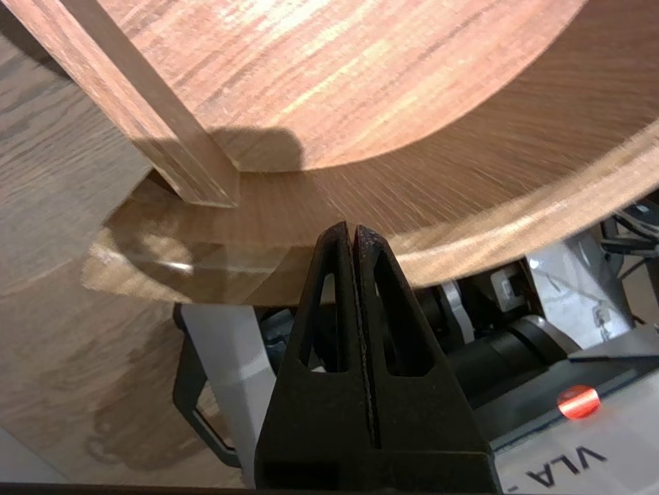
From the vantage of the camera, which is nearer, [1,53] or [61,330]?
[1,53]

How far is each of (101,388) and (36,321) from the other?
169 millimetres

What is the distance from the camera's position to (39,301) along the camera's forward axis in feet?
2.40

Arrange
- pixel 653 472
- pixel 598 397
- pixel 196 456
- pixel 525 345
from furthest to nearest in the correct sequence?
pixel 196 456
pixel 525 345
pixel 598 397
pixel 653 472

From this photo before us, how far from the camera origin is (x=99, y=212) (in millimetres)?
691

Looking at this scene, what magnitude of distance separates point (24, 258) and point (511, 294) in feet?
2.47

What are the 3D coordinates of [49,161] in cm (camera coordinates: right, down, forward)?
(-43.0, -13.1, 66.0)

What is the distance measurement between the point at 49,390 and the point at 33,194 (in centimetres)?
36.7

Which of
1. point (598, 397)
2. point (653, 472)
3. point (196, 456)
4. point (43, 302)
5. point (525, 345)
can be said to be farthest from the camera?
point (196, 456)

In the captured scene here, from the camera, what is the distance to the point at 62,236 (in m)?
0.70

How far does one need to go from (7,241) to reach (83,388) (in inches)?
11.76

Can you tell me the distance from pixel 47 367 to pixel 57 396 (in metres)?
0.06

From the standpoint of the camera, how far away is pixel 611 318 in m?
0.57

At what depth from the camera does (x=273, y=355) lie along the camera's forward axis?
0.52m

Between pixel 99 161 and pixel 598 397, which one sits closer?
pixel 598 397

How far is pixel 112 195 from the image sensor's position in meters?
0.69

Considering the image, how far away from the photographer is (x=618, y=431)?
0.691 feet

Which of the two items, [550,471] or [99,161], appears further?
[99,161]

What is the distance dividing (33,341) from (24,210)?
0.24 m

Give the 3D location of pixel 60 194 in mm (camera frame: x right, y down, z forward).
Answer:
(-425, -84, 678)

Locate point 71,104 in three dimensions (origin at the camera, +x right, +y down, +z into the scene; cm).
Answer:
(-38.4, -21.2, 64.1)

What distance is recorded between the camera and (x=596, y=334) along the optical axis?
568mm

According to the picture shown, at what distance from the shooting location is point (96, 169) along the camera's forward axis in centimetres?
67.5
